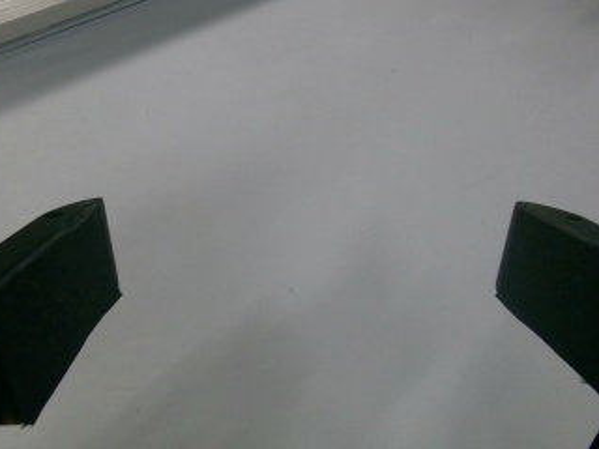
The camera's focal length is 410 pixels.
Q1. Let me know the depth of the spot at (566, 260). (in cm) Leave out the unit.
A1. 7.9

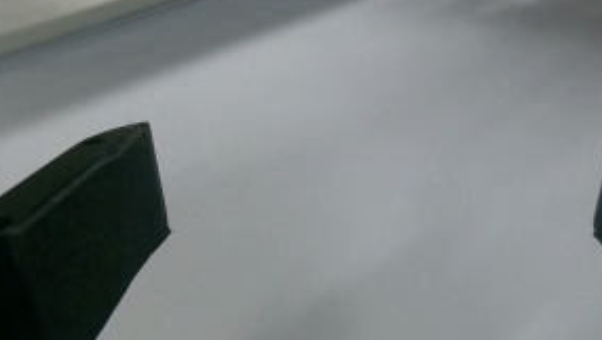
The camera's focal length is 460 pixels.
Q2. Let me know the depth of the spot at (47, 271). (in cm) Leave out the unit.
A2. 6.7

